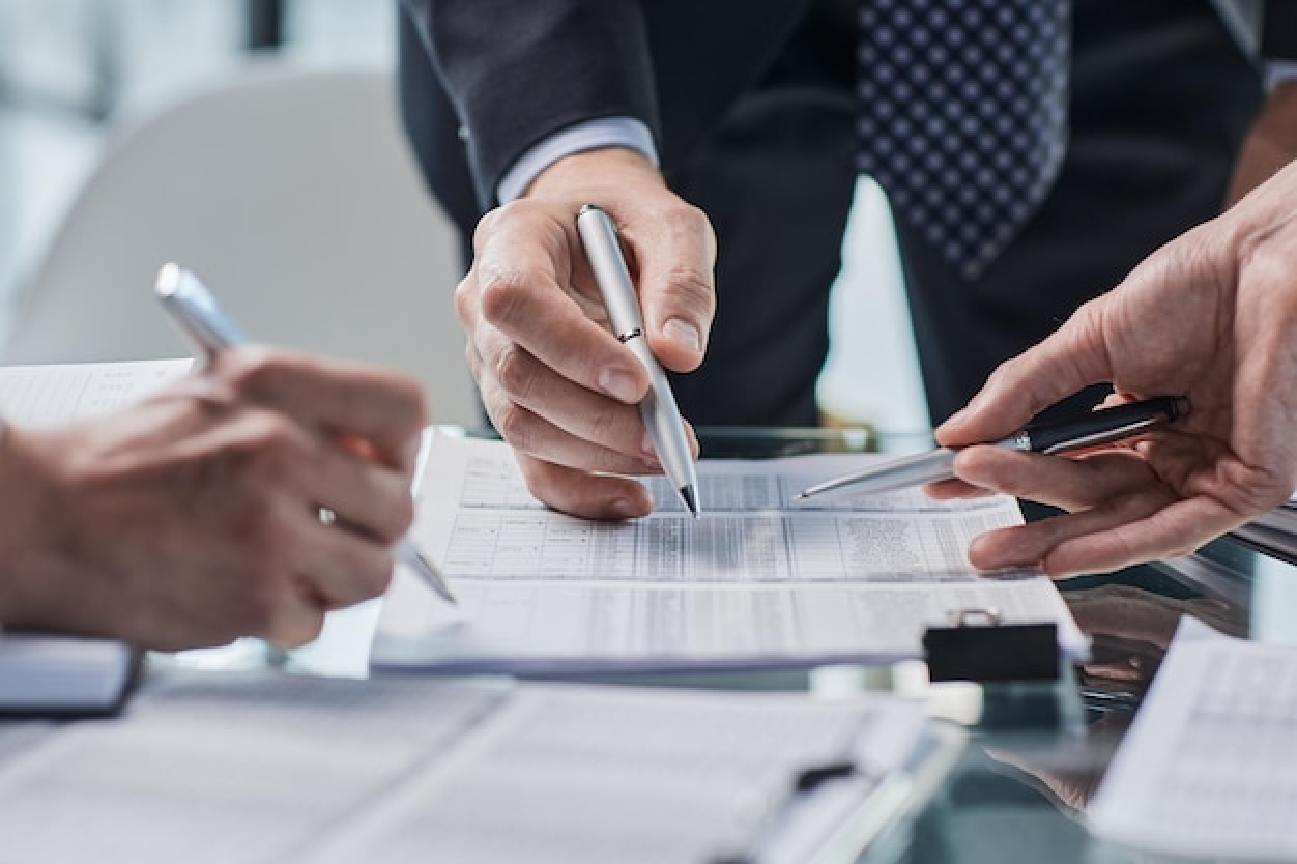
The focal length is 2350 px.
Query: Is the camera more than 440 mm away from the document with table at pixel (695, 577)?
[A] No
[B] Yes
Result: [B]
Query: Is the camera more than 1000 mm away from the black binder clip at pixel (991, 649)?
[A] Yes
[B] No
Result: [B]
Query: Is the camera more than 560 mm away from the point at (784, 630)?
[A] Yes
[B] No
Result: [A]
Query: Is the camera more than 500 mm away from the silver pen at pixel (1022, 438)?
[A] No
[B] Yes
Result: [B]
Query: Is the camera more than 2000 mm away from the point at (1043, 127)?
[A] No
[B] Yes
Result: [A]
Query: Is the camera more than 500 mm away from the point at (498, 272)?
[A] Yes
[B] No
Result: [A]
